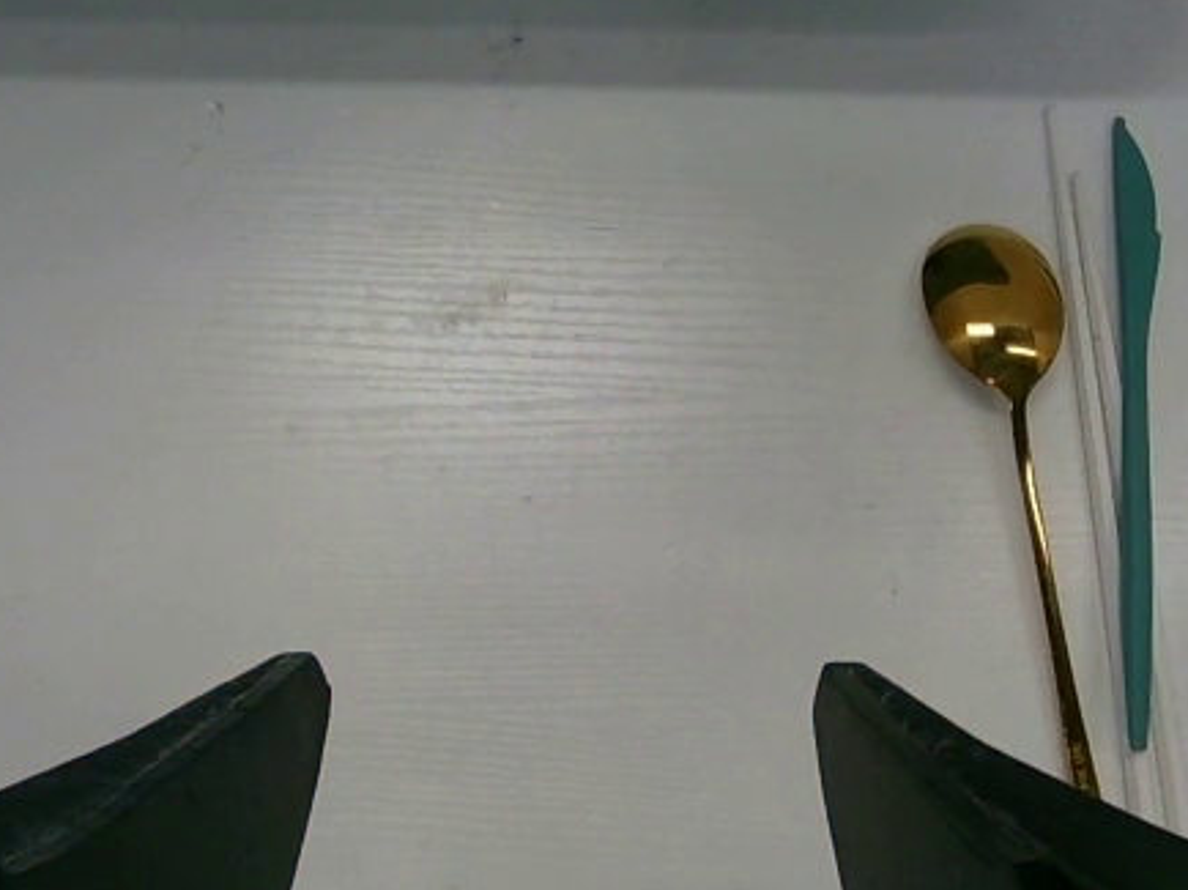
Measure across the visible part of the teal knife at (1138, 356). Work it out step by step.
True span ≈ 18.3 cm
Opposite edges: (1135, 140), (1145, 748)
Span in the image = √((1145 − 1135)² + (748 − 140)²) = 608 px
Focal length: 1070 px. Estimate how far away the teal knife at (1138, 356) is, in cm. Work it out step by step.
Depth = focal length × true span / span in the image = 1070 × 18.3 / 608 = 32.2 cm
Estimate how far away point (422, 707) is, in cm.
31.9
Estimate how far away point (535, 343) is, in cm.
32.4
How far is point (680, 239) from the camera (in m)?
0.325
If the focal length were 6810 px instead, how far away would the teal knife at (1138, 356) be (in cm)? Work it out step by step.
Depth = focal length × true span / span in the image = 6810 × 18.3 / 608 = 205.0 cm
